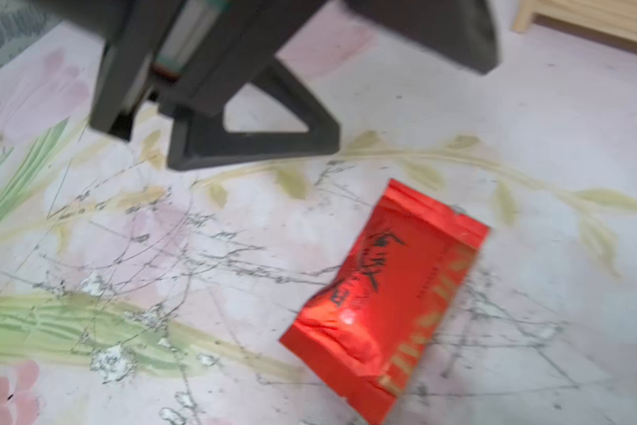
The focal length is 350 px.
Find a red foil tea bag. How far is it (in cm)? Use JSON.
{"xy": [361, 330], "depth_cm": 15.6}
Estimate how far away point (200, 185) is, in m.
0.235
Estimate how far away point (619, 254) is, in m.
0.162
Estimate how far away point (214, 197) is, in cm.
22.8
